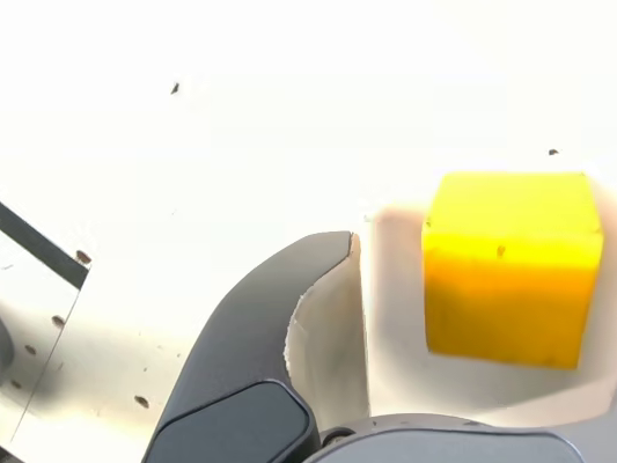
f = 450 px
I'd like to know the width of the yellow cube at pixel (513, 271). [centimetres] Around 3.8 cm.
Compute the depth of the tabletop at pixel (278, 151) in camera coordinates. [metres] Around 0.152 m.
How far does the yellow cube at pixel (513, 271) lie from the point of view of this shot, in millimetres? Around 102 mm.
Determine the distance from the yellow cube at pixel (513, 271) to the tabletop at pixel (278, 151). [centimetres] Around 9.0 cm.
